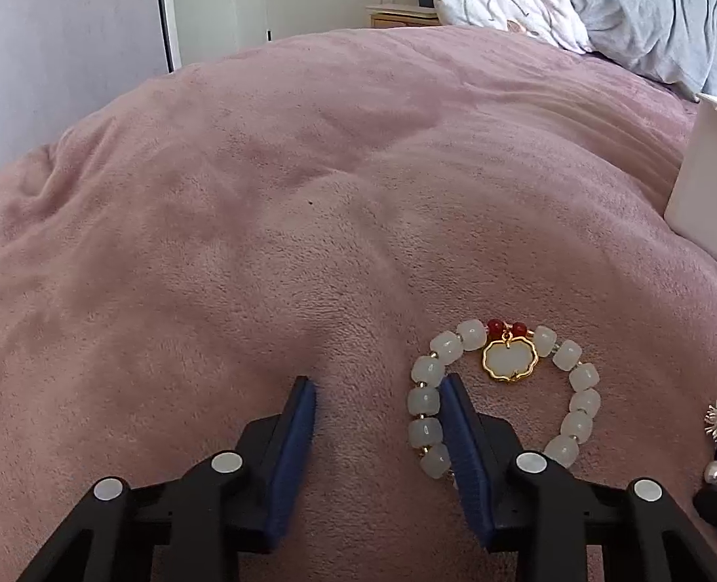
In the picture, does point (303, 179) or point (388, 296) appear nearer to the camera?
point (388, 296)

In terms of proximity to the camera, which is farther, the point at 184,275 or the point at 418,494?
the point at 184,275

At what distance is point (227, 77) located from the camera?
232 millimetres

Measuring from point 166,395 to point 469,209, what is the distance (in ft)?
0.470

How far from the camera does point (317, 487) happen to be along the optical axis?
9.2cm

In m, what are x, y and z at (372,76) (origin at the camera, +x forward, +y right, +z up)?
(0.270, 0.009, 0.160)

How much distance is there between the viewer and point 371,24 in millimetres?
1187

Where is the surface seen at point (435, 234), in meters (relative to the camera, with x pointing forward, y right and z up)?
(0.161, 0.031, 0.023)

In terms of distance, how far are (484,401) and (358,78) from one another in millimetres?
241

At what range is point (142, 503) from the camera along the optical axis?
0.070 meters

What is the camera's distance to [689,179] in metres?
0.191

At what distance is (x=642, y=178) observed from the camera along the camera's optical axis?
246 mm

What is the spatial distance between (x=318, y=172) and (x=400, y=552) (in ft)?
0.527

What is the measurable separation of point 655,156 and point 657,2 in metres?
0.570

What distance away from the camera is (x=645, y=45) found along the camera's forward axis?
0.540m

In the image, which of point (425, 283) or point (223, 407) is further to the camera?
point (425, 283)

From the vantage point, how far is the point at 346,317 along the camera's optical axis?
5.05 inches
